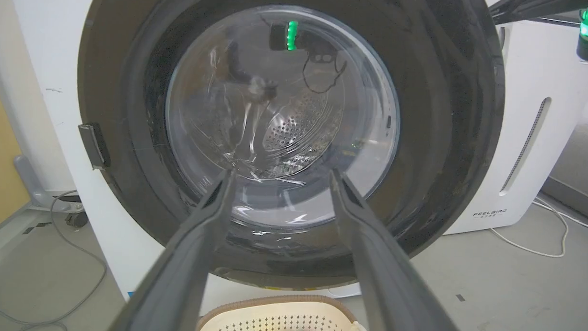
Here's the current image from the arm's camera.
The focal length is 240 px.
[request] How far away from the viewer does the point at pixel [534, 138] sit, in cm? Don't use digits.
[reply] sixty-eight centimetres
[request] Estimate how far the point at pixel [534, 138] lies from point [267, 132] in the physical scene. (in cm) Don't use digits.
[reply] eighty-one centimetres
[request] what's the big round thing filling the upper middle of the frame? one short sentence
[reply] It's a washing machine door with a dark rim and a clear window.
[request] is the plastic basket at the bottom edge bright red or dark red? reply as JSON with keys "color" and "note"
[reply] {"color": "cream", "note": "the basket isn't red, it's a cream or beige color"}
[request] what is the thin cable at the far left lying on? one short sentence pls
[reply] The cable is lying on the grey floor.
[request] dist point [66, 97] to point [361, 314], in cm? Don't use digits.
[reply] seventy-two centimetres
